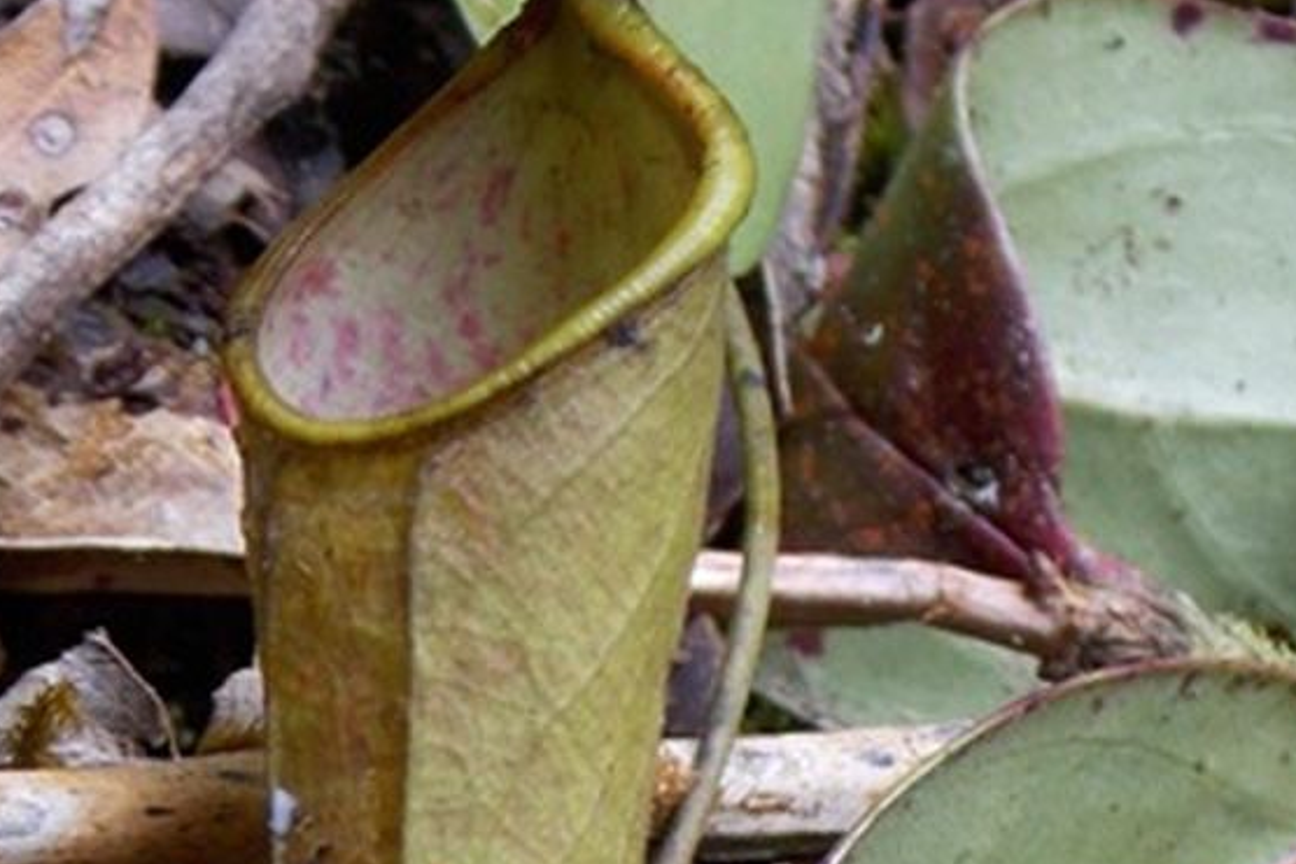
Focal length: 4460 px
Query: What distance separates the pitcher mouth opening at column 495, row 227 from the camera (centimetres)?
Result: Roughly 39.2 cm from the viewpoint.
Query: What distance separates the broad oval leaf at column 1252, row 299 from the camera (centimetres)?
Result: Roughly 49.2 cm from the viewpoint.
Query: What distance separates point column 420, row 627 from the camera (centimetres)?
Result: Roughly 35.2 cm from the viewpoint.
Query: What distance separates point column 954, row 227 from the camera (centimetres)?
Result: Roughly 47.3 cm from the viewpoint.
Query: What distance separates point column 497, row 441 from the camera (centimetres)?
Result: Roughly 35.2 cm from the viewpoint.
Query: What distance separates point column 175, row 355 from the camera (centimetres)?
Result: Roughly 47.5 cm from the viewpoint.
